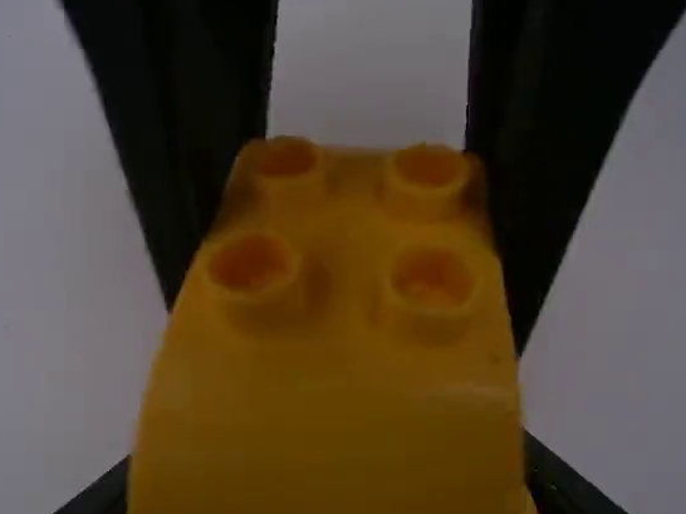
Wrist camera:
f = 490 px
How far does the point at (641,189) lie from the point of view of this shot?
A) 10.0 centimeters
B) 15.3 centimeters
B) 15.3 centimeters
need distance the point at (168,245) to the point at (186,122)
1.3 centimeters
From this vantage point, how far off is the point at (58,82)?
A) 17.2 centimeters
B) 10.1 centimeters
A) 17.2 centimeters
